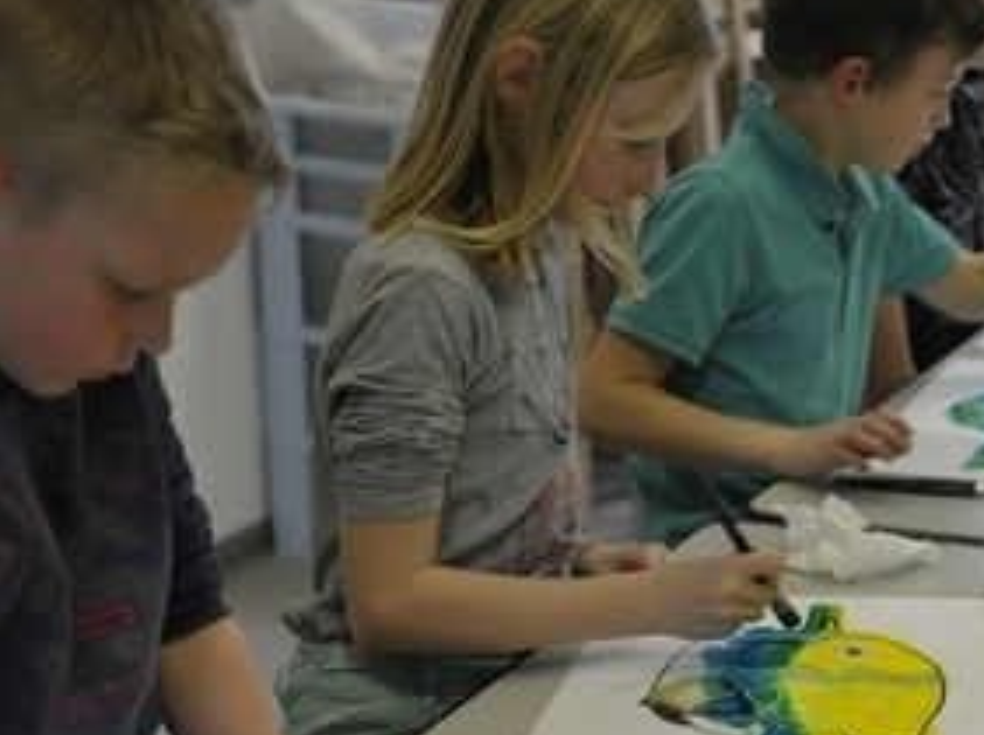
Of the two, point column 82, row 519 and the girl with long blonde hair, which one is farther back?
the girl with long blonde hair
Between the crumpled tissue paper at column 845, row 544 and the boy in turquoise polo shirt at column 821, row 232, how much farther out is the latter in metres?
0.4m
If I'm looking through this camera, how far away is point column 821, row 337 in metres?
2.9m
How much distance separates the camera from point column 29, row 232 in metres?
1.8m
How far does the camera sit from point column 12, row 313 in metres?
1.8m
